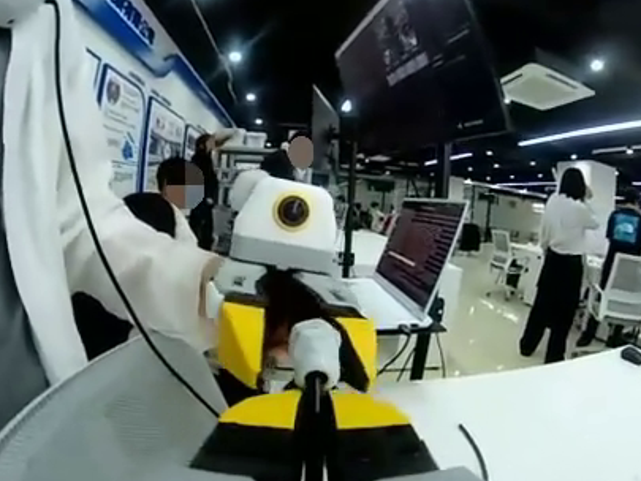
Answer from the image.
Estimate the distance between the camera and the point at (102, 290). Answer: 0.313 meters
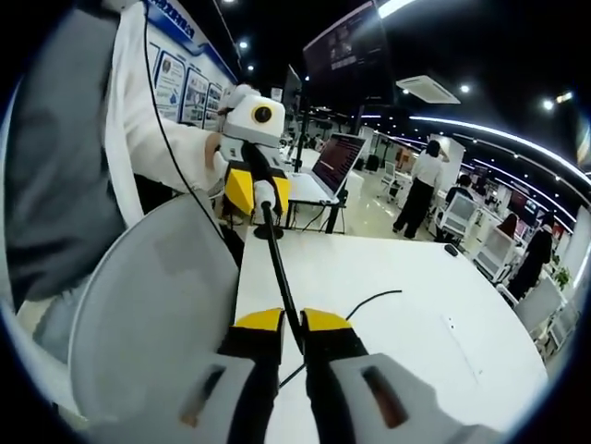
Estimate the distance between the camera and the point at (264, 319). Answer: 0.093 meters
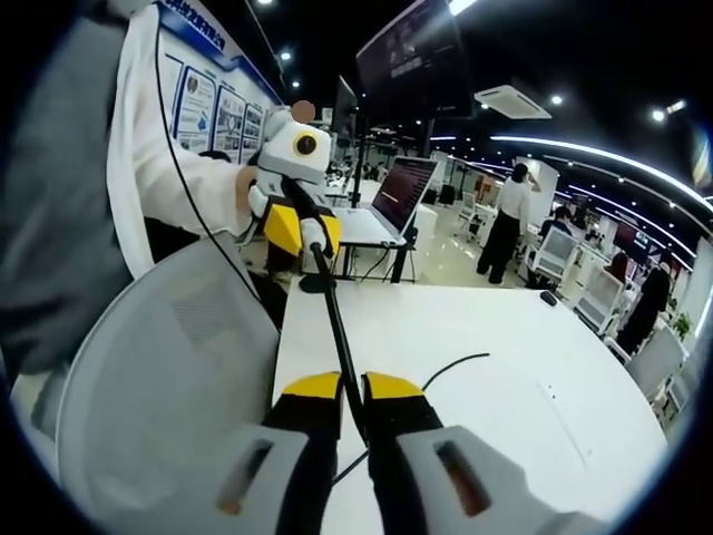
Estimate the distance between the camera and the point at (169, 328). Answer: 0.203 meters
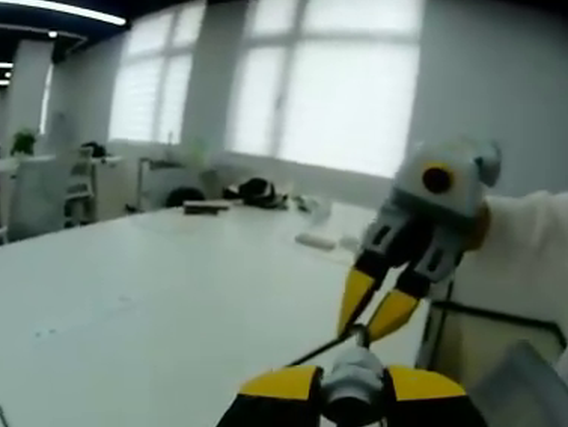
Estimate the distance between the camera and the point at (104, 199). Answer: 3.013 meters
